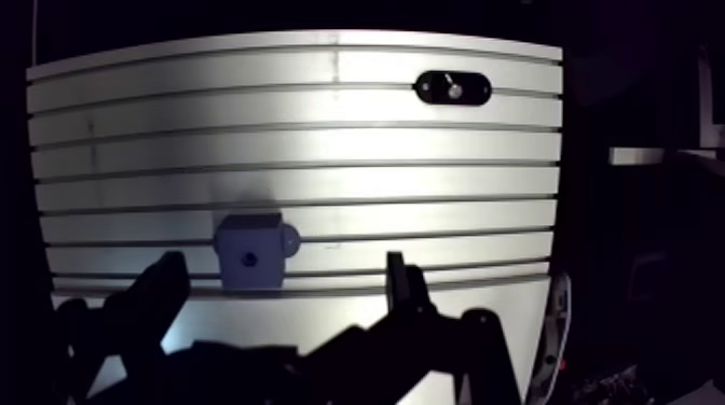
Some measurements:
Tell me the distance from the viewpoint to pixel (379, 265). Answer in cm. I'd say 56.7 centimetres.
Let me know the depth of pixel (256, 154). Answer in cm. Its depth is about 51.5 centimetres.
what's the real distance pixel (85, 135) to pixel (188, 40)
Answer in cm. Looks like 19.8 centimetres.
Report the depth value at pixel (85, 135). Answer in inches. Approximately 18.9 inches.
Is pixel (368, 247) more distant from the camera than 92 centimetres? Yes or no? No.
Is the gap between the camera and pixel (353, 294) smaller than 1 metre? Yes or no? Yes.
